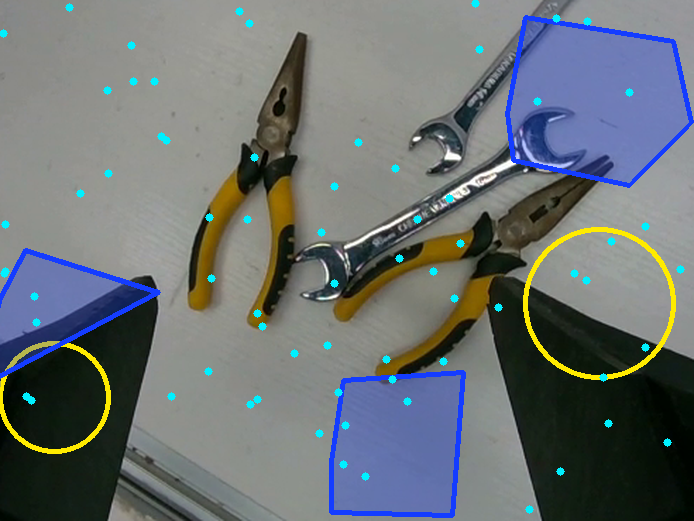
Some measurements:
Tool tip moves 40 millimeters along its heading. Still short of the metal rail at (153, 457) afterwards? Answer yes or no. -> no
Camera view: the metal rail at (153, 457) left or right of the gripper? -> left
